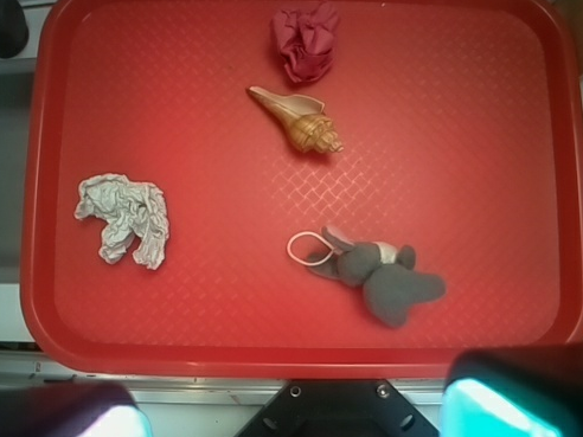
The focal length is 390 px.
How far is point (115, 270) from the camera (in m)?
0.275
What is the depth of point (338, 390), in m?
0.262
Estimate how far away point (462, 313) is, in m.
0.278
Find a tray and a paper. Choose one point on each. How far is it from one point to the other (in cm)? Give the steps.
Tray: at (449, 91), depth ≈ 29.2 cm
Paper: at (133, 207), depth ≈ 25.8 cm
Difference across the image ≈ 24.4 cm
Depth difference = 29.2 - 25.8 = 3.4 cm
Straight-line distance = √(difference across the image² + depth difference²) = √(24.4² + 3.4²) = 24.6 cm
